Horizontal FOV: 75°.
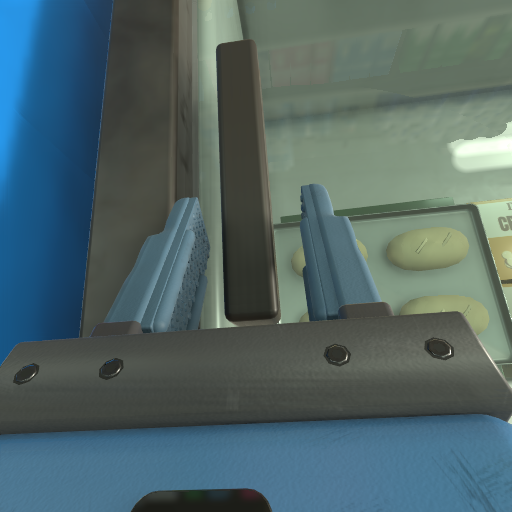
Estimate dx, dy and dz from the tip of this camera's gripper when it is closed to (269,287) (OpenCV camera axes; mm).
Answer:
(7, 31, -9)

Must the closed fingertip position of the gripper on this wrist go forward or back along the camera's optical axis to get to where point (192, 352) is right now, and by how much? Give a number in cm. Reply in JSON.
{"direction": "back", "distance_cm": 8.7}

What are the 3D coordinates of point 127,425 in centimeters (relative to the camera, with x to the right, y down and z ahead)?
(-2.2, 2.9, 5.6)

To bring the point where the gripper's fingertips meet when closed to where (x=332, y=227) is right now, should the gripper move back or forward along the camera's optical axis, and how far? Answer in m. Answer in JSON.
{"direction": "back", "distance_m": 0.042}

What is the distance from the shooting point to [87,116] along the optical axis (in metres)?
0.284

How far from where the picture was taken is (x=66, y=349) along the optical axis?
70 millimetres

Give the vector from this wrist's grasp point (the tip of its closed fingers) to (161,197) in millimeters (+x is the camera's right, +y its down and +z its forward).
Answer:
(-46, -12, 13)

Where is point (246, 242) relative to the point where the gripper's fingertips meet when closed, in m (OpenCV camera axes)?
(-0.003, 0.011, -0.002)

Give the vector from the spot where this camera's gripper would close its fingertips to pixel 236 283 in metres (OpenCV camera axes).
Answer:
(-0.007, 0.029, -0.007)

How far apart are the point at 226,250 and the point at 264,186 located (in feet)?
0.119

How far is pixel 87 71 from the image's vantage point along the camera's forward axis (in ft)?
0.955

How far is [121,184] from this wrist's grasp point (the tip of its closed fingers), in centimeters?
7.3

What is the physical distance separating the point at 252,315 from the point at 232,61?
14.1 cm

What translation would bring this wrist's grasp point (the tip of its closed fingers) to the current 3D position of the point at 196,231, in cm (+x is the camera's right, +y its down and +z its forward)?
(-2.3, 0.7, -1.3)

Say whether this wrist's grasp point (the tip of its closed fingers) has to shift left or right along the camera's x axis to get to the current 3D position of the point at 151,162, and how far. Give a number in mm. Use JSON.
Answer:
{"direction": "left", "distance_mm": 53}

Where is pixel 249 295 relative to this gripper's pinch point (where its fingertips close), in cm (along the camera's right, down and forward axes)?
(-0.1, 3.4, -0.9)

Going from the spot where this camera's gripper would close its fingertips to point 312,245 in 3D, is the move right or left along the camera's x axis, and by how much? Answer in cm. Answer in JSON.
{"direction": "right", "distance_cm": 2.0}

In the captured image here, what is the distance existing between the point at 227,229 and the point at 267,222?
1.9 cm

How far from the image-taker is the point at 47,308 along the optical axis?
0.216 m

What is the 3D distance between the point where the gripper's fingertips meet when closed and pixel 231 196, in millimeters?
17
